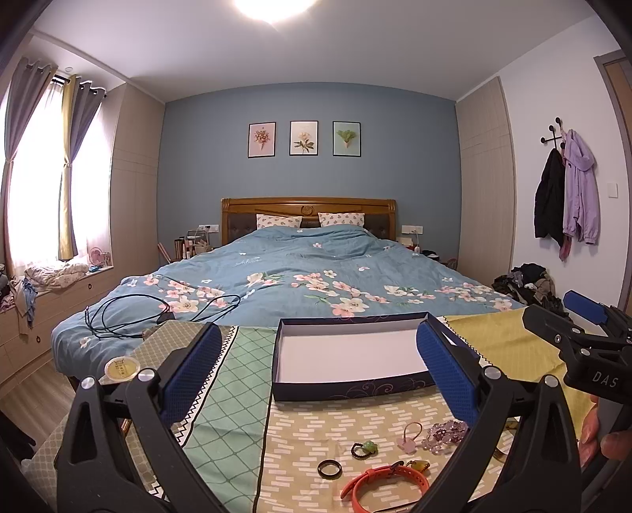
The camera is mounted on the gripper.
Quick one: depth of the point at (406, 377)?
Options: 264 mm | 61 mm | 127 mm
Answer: 264 mm
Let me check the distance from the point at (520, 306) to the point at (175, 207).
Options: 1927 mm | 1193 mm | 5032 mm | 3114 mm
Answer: 3114 mm
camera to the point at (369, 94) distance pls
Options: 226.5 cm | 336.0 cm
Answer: 226.5 cm
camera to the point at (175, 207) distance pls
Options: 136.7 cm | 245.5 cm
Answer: 245.5 cm
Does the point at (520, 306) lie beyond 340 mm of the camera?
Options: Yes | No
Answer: Yes
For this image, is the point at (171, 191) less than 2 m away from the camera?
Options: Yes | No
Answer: No
